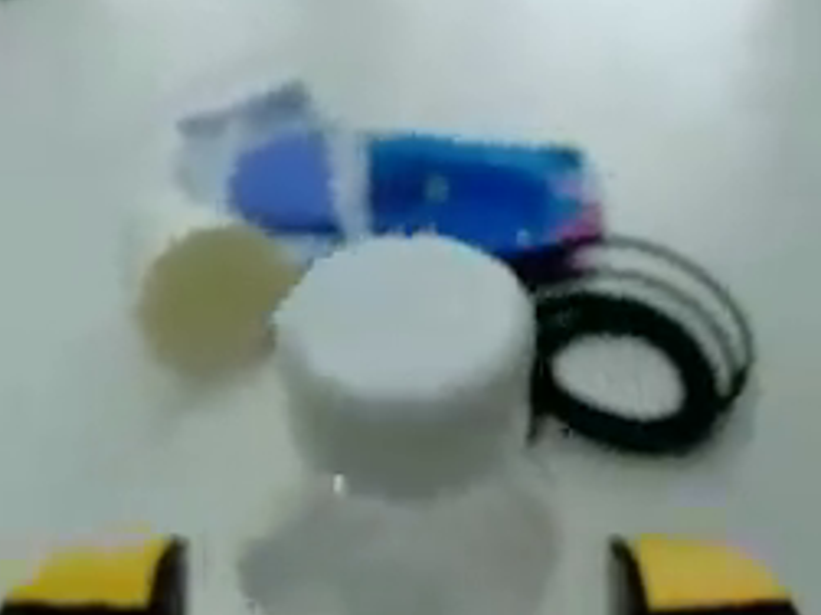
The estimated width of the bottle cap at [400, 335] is 0.030 m.
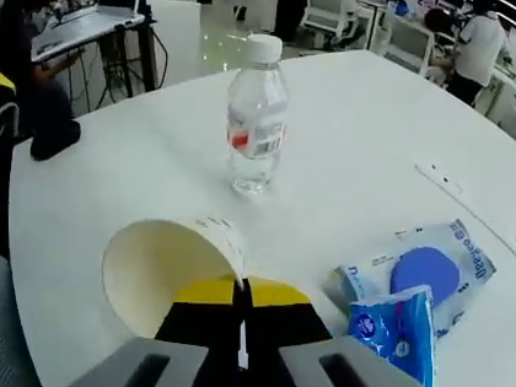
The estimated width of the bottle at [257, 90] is 0.057 m.
